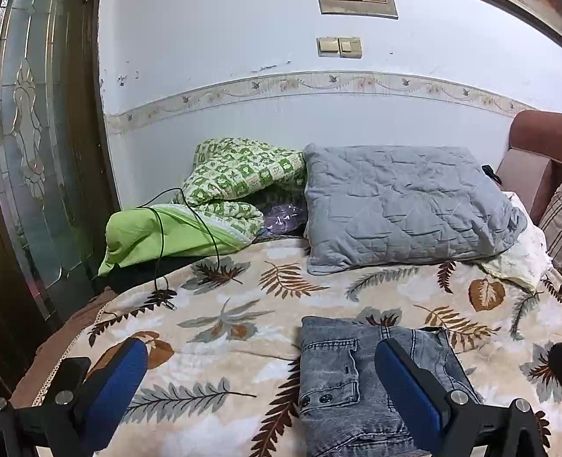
Operator: The grey-blue denim pants at (352,391) or the grey quilted pillow at (405,212): which one is nearer the camera?
Robot: That would be the grey-blue denim pants.
Operator: How far does the leaf-patterned blanket at (217,334) lie from the point of view of this shot?
Robot: 43.0 cm from the camera.
Operator: What depth would a depth sensor at the camera report for the spot at (68,338)?
Robot: Its depth is about 38.1 cm.
Operator: How far from the camera would you say the spot at (451,360) is?
Robot: 29.6 cm or so.
Operator: From where the camera is, is the spot at (197,183) the more distant one compared to the spot at (120,396)?
Robot: yes
